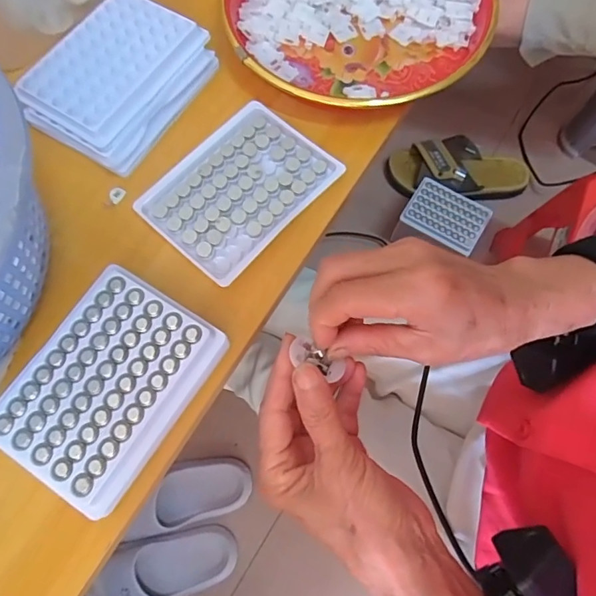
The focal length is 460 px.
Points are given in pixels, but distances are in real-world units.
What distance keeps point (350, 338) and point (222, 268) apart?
0.388 ft

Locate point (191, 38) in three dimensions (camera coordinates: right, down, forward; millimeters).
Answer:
(-82, -202, 361)

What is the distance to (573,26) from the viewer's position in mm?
608

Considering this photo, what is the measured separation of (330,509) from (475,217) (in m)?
0.662

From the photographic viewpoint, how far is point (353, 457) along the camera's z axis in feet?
0.743

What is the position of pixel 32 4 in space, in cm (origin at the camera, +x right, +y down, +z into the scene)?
(-22.4, -24.7, 39.2)

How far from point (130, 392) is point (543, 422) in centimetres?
25.7

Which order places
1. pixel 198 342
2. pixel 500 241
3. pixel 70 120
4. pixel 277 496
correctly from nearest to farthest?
pixel 277 496 < pixel 198 342 < pixel 70 120 < pixel 500 241

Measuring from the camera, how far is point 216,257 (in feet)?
1.081

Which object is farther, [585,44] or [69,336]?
[585,44]

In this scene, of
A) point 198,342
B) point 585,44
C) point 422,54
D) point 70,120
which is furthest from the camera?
point 585,44

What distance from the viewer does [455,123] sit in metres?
0.973

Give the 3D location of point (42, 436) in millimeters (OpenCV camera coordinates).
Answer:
(-150, 81, 273)

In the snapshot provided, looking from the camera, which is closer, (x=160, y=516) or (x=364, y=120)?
(x=364, y=120)

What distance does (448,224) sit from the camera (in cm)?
77.3

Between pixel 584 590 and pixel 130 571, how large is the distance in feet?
2.075

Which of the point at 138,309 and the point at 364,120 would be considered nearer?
the point at 138,309

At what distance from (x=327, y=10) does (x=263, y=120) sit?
0.404 feet

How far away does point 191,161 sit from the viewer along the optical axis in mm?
352

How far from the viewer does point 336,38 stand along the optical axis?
395 mm

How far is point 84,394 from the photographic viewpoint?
0.280 m

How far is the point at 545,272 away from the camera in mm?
262

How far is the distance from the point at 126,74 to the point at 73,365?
0.713 ft
